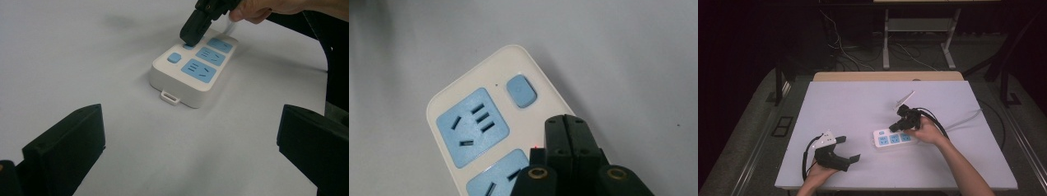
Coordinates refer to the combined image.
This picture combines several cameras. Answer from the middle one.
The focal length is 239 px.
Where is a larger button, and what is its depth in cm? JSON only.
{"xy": [520, 90], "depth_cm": 12.5}
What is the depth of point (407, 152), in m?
0.168
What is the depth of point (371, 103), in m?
0.190
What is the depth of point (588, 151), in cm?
7.6
